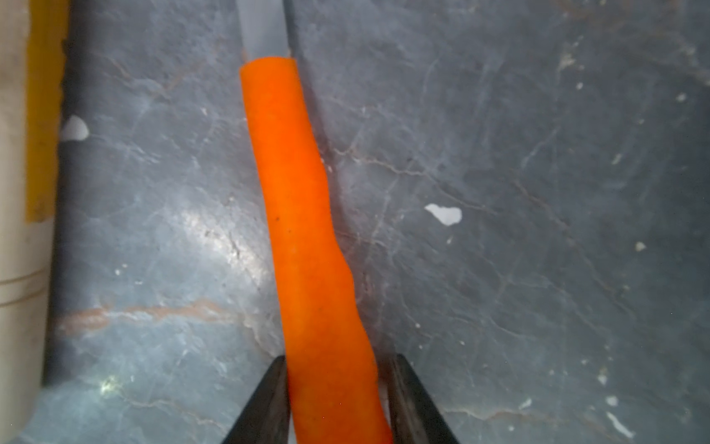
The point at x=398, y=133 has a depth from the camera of 8.5 centimetres.
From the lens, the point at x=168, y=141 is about 8.2 centimetres away.
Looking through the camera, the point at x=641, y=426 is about 10.9 centimetres away.
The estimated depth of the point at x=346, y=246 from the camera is 9.1 centimetres.
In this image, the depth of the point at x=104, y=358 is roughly 9.4 centimetres.
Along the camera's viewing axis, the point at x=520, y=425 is 10.6 centimetres out.
